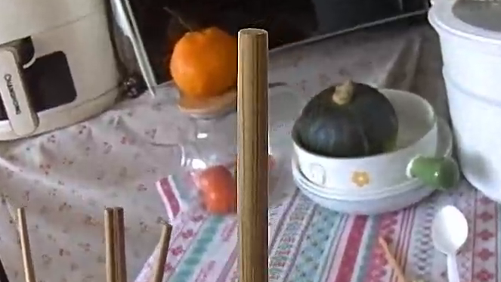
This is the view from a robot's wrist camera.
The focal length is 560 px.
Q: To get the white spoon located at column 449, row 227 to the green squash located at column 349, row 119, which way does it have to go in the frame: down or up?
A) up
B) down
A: A)
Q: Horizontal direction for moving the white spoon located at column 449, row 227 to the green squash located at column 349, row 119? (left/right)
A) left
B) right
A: A)
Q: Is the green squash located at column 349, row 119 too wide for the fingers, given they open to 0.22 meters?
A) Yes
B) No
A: B)
